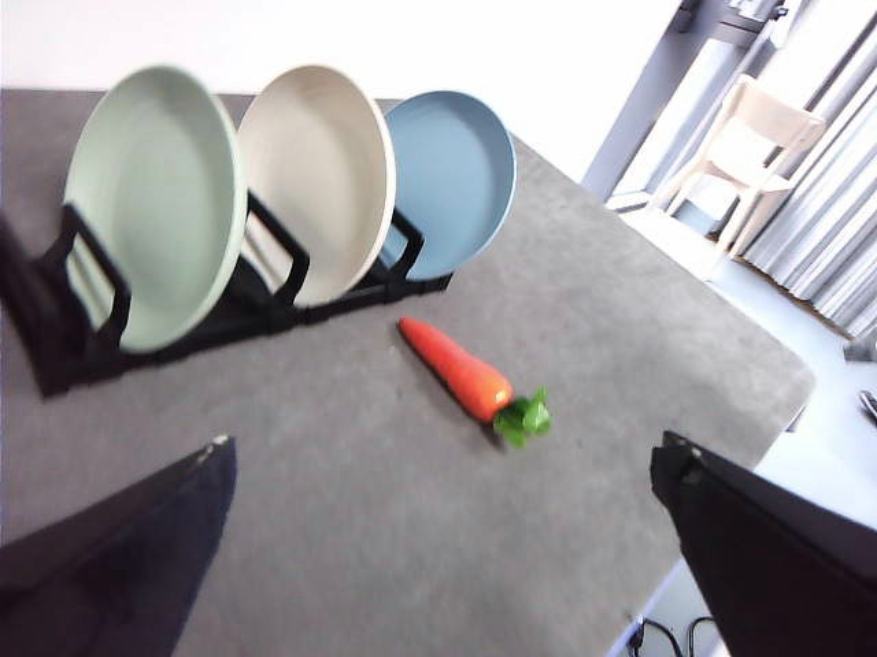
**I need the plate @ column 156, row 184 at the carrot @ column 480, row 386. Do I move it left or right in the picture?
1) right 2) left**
1) right

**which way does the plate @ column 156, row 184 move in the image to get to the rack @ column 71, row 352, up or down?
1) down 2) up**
1) down

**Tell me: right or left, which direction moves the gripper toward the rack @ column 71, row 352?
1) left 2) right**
1) left

